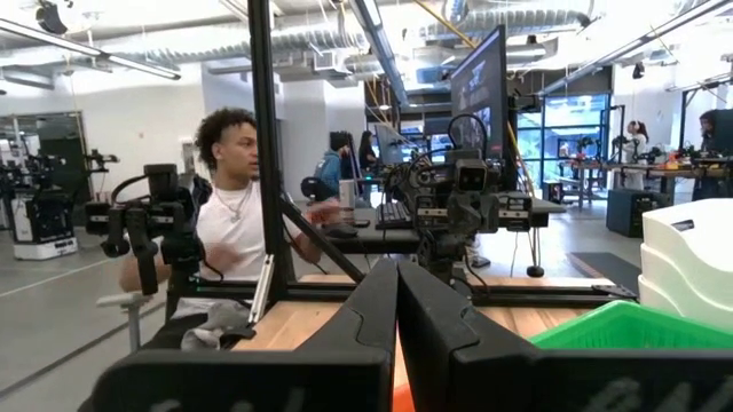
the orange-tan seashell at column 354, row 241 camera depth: Orange-tan seashell not found.
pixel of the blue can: Not in view.
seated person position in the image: column 235, row 229
